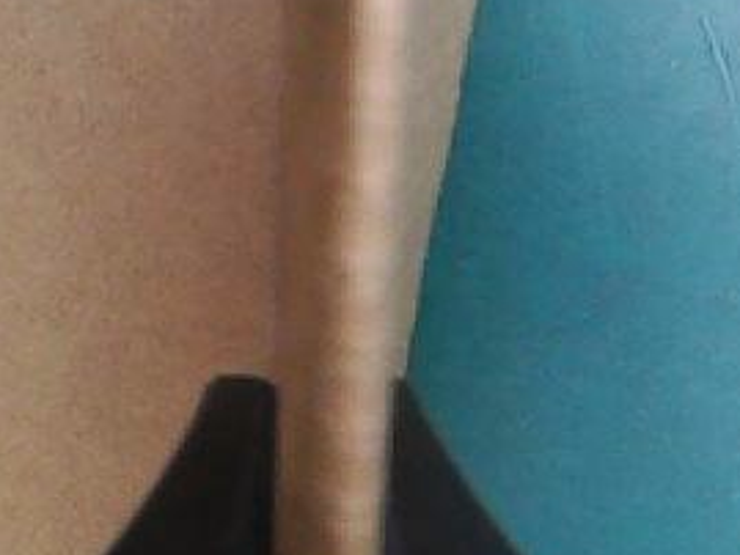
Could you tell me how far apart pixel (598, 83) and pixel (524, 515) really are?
6.8 centimeters.

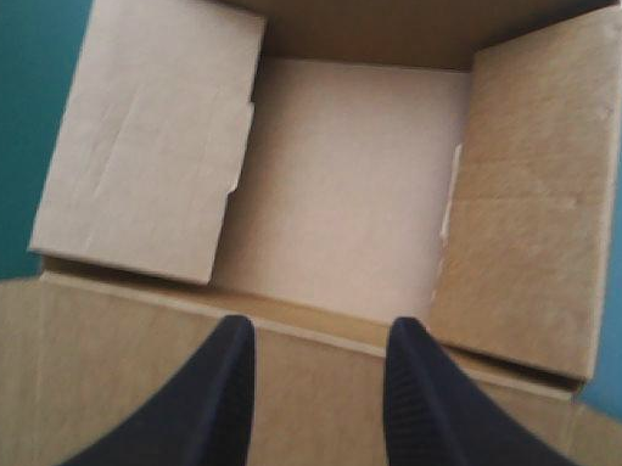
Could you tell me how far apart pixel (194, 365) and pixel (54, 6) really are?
48.8 centimeters.

